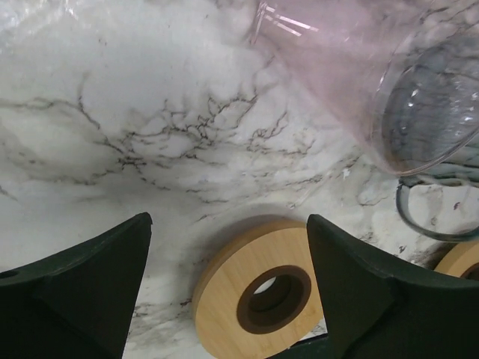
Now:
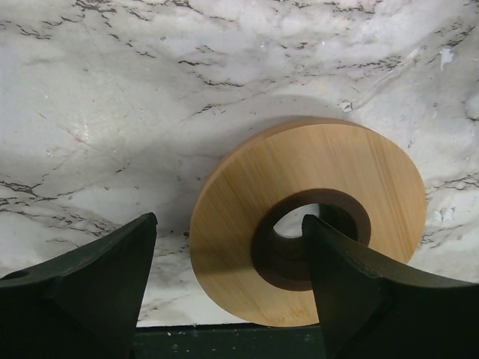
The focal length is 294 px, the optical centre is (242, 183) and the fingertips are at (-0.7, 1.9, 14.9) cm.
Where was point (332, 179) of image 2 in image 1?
[288, 259]
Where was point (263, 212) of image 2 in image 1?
[245, 286]
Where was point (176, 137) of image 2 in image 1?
[180, 238]
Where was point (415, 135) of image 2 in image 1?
[331, 217]
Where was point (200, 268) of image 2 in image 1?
[203, 332]
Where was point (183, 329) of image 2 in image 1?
out of view
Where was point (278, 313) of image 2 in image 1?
[253, 351]
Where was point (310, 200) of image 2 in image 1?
[275, 274]
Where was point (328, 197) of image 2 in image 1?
[286, 270]
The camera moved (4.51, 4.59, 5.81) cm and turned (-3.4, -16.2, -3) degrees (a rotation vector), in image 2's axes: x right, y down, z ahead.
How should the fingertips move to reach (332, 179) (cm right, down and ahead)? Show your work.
Same point in image 1: (288, 259)
Lens distortion: small
Without the rotation = (288, 259) rotated by (3.4, 16.2, 3) degrees = (374, 251)
Disparity in y = 251 − 179 = 72 px
Pixels from centre = 251 − 183 = 68 px
Depth = (focal length × move down − pixels from centre × move ahead) ÷ disparity = (294 × 4.59 − 68 × 5.81) ÷ 72 = (1349.46 − 395.08) ÷ 72 = 954.38 ÷ 72 = 13.3 cm
Right of the camera = (x − centre x) × depth ÷ focal length = (332 − 242) × 13.3 ÷ 294 = 4.1 cm
Down from the camera = (y − centre y) × depth ÷ focal length = (179 − 183) × 13.3 ÷ 294 = -0.2 cm
From the fingertips = (right, down, depth) − fingertips = (4.1, -0.2, 13.3) − (-0.7, 1.9, 14.9) = (4.8, -2.1, -1.6) cm
Between the fingers? no
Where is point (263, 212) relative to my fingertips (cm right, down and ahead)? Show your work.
Same point in image 1: (245, 286)
Lens distortion: small
Without the rotation = (245, 286) rotated by (3.4, 16.2, 3) degrees = (325, 273)
Disparity in x = 325 − 263 = 62 px
Pixels from centre = 325 − 242 = 83 px
Depth = (focal length × move right − pixels from centre × move ahead) ÷ disparity = (294 × 4.51 − 83 × 5.81) ÷ 62 = (1325.94 − 482.23) ÷ 62 = 843.71 ÷ 62 = 13.6 cm
Right of the camera = (x − centre x) × depth ÷ focal length = (263 − 242) × 13.6 ÷ 294 = 1.0 cm
Down from the camera = (y − centre y) × depth ÷ focal length = (212 − 183) × 13.6 ÷ 294 = 1.3 cm
From the fingertips = (right, down, depth) − fingertips = (1.0, 1.3, 13.6) − (-0.7, 1.9, 14.9) = (1.7, -0.6, -1.3) cm
Between the fingers? maybe
